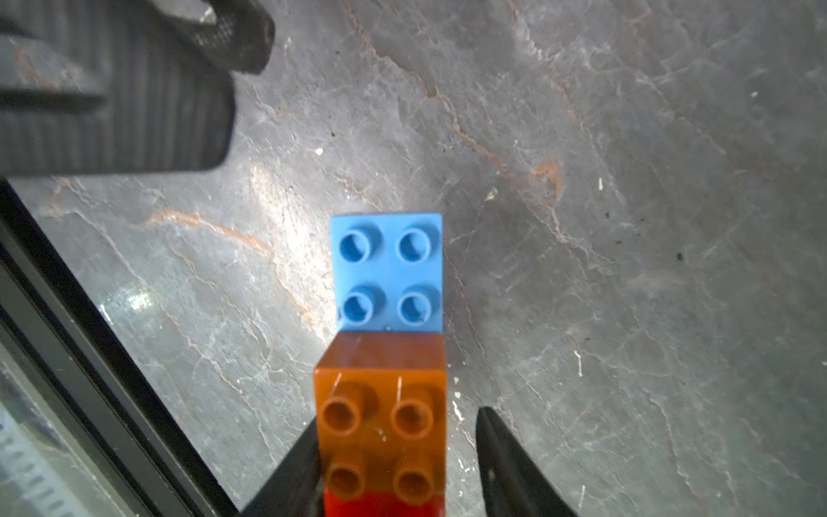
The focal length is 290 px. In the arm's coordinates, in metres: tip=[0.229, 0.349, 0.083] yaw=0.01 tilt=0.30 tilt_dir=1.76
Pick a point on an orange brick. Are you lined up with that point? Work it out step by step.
Orange brick: pixel (380, 402)
Going straight down, the gripper lands at: (407, 423)
Offset right in the image ≈ -0.005 m
Offset up in the image ≈ 0.023 m
Image right, in the arm's axes = (cos(yaw), sin(yaw)) = (cos(0.01), sin(0.01)) = (1.000, 0.010)
Image up, in the arm's axes = (-sin(yaw), cos(yaw)) = (-0.010, 1.000)
Move = offset right × image right + offset up × image up = -0.005 × (1.000, 0.010) + 0.023 × (-0.010, 1.000) = (-0.005, 0.023) m
New position = tip + move = (0.229, 0.349) + (-0.005, 0.023) = (0.224, 0.372) m
Length of the move = √((-0.005)² + 0.023²) = 0.024 m
Lined up (within 0.02 m)? 0.024 ≥ 0.02, so no
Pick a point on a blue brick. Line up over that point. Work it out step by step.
Blue brick: pixel (386, 273)
Going straight down, the gripper lands at: (407, 423)
Offset right in the image ≈ -0.006 m
Offset up in the image ≈ 0.048 m
Image right, in the arm's axes = (cos(yaw), sin(yaw)) = (cos(0.01), sin(0.01)) = (1.000, 0.010)
Image up, in the arm's axes = (-sin(yaw), cos(yaw)) = (-0.010, 1.000)
Move = offset right × image right + offset up × image up = -0.006 × (1.000, 0.010) + 0.048 × (-0.010, 1.000) = (-0.006, 0.048) m
New position = tip + move = (0.229, 0.349) + (-0.006, 0.048) = (0.223, 0.397) m
Length of the move = √((-0.006)² + 0.048²) = 0.048 m
Already lined up (within 0.02 m)? 0.048 ≥ 0.02, so no
